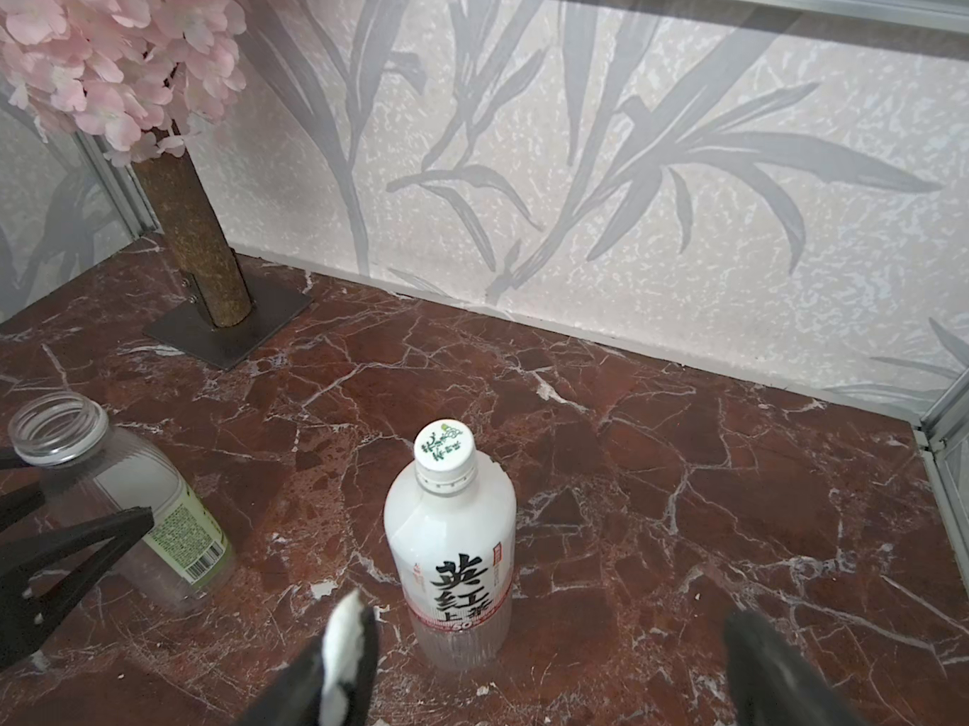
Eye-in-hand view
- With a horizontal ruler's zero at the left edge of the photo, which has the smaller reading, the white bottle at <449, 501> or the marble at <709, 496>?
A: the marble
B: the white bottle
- B
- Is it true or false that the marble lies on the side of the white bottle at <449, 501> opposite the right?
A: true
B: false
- B
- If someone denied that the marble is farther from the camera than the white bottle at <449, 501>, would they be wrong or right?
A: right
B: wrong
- B
